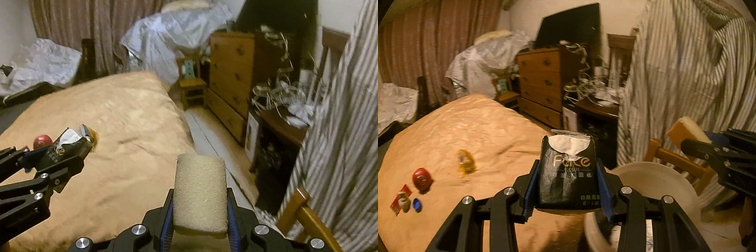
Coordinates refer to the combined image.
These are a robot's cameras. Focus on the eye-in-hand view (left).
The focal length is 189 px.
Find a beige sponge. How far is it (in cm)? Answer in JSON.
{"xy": [201, 194], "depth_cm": 10.0}
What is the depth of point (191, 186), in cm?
10.4
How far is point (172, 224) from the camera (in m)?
0.096
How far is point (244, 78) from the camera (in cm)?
118.6
